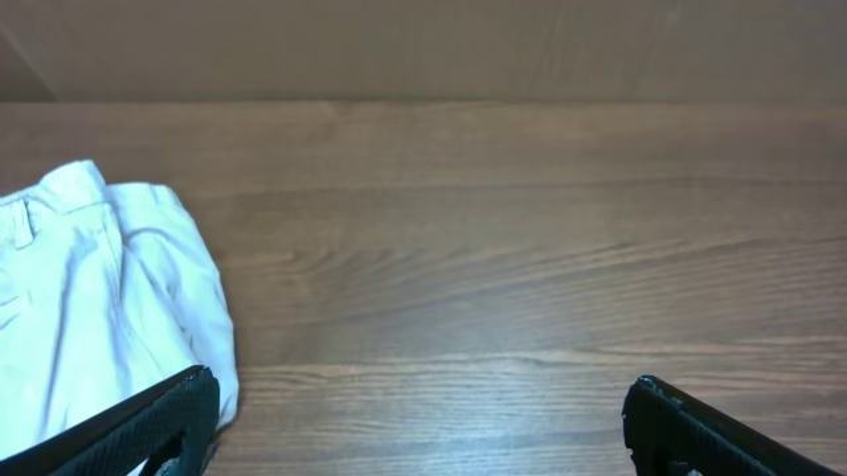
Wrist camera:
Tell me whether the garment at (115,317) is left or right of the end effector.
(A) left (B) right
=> A
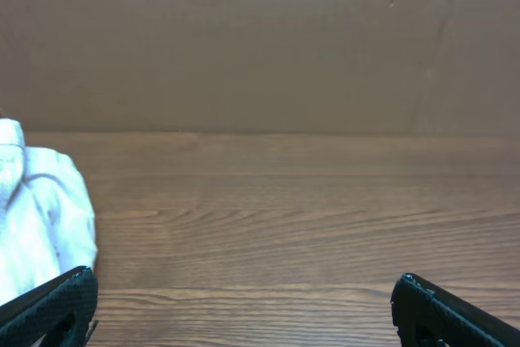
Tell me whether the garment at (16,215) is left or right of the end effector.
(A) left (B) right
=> A
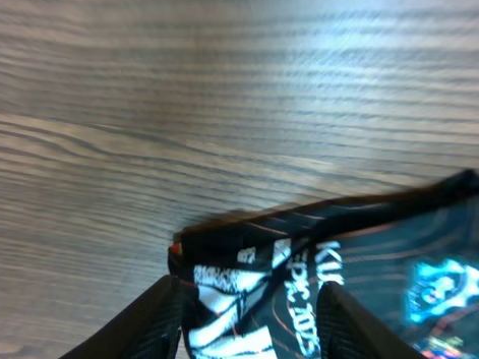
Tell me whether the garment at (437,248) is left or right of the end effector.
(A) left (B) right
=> B
